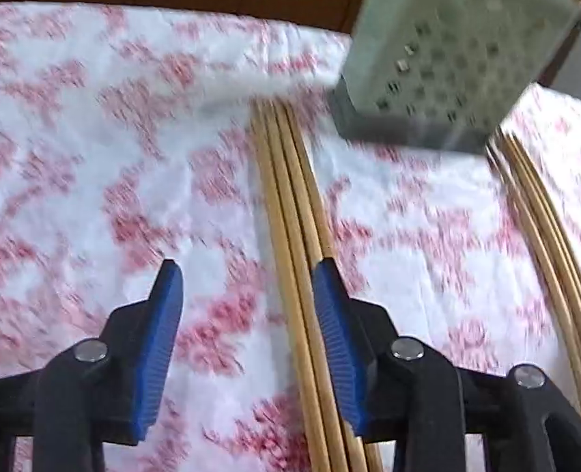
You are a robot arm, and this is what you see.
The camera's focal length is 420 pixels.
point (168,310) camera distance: 103 millimeters
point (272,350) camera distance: 178 millimeters
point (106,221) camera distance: 191 millimeters
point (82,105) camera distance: 230 millimeters
